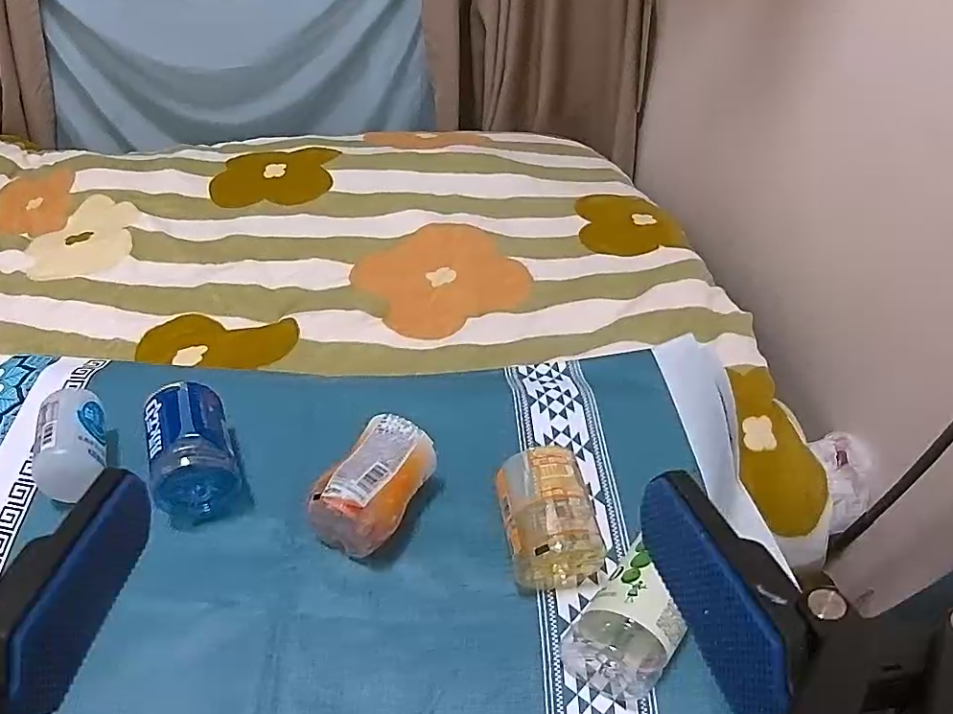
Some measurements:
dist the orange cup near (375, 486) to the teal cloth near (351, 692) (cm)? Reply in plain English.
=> The orange cup near (375, 486) and the teal cloth near (351, 692) are 13.2 cm apart.
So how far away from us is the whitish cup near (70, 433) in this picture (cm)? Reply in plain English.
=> Measured from the camera, the whitish cup near (70, 433) is 38.5 cm away.
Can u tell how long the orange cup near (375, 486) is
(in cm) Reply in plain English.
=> Along its longest axis, the orange cup near (375, 486) measures 9.9 cm.
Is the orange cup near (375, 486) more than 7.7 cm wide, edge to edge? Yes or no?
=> No
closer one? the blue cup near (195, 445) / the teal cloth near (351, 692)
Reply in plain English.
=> Between the blue cup near (195, 445) and the teal cloth near (351, 692), the one closer to the camera is the teal cloth.
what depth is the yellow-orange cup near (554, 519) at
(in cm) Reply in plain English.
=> The range from the camera to the yellow-orange cup near (554, 519) is 33.1 cm.
